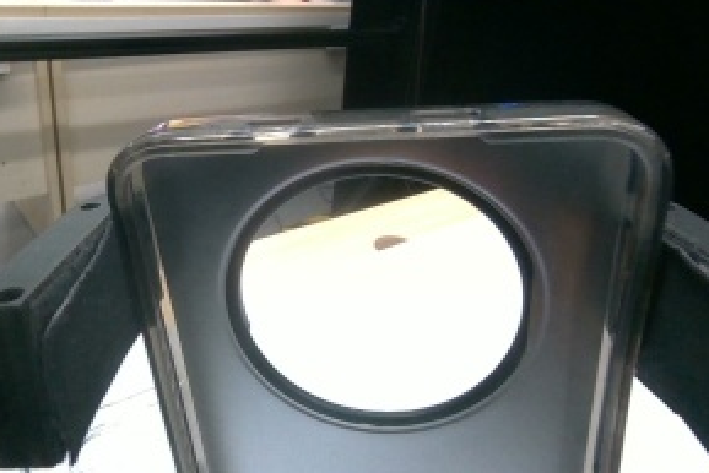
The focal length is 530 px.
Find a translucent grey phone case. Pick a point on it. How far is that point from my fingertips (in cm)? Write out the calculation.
Where the fingertips would meet: pixel (362, 216), depth ≈ 11.4 cm
Translucent grey phone case: pixel (246, 192), depth ≈ 7.8 cm
Ahead = object depth - fingertip depth = 7.8 - 11.4 = -3.6 cm
Right of the fingertips ≈ -2.0 cm
Down from the fingertips ≈ -0.6 cm
Straight-line distance = sqrt(ahead^2 + right^2 + down^2) = sqrt((-3.6)^2 + (-2.0)^2 + (-0.6)^2) = 4.2 cm
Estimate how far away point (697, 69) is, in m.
1.18
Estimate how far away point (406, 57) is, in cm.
159.8
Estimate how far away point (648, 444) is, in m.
0.36
